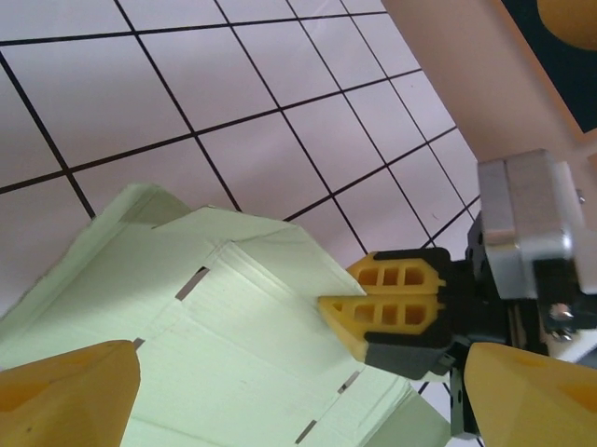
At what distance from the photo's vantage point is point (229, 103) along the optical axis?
33.5 cm

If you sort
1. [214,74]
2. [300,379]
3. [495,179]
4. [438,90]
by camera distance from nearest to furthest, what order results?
[495,179] → [300,379] → [214,74] → [438,90]

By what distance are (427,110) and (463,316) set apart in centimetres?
42.1

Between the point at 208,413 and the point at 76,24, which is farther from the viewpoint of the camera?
the point at 76,24

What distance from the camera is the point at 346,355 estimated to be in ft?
0.820

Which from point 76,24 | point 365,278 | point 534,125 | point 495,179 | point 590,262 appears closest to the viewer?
point 590,262

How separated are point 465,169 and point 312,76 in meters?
0.258

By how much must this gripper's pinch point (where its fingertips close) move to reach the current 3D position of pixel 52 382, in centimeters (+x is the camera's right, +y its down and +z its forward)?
(-4.8, -0.4, -2.3)

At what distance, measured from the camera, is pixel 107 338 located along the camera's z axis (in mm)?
173

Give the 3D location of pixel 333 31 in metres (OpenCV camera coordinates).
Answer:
(0.046, -0.243, 0.458)

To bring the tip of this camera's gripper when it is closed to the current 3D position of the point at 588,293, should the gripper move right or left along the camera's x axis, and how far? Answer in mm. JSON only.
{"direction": "right", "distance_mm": 82}

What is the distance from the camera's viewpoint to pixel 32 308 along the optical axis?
0.509 feet

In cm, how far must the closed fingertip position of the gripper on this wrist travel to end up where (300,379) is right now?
16.0

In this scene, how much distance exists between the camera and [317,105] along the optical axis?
1.303ft

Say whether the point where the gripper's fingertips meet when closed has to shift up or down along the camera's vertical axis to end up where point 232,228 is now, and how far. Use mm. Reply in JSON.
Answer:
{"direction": "up", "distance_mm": 33}

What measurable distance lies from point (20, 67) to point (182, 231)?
0.642 ft

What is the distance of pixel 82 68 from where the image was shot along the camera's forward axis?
273mm

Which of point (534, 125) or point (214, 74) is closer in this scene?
point (214, 74)

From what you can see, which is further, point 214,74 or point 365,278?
point 214,74

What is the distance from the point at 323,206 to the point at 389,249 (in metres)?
0.088

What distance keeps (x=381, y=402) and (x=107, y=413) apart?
0.866 feet

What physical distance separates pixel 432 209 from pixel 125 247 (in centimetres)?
37.2

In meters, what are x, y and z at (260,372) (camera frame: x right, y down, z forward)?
(-0.022, 0.089, 0.221)

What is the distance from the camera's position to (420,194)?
1.451ft

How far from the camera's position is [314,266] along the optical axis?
175 mm

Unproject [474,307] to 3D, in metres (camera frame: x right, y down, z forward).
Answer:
(0.078, 0.036, 0.161)

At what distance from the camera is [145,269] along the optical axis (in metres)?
0.169
